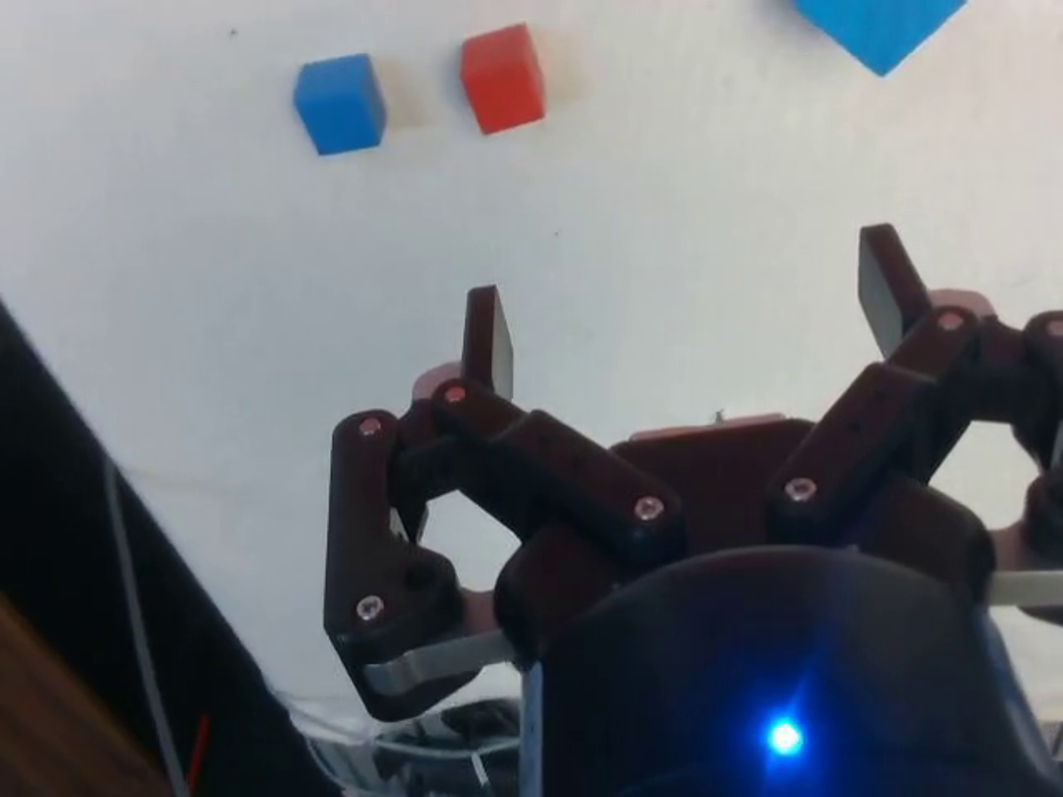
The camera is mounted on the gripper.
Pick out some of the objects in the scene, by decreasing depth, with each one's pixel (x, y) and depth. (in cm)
1. blue square object: [339, 102], 42.6 cm
2. red cube: [500, 73], 41.4 cm

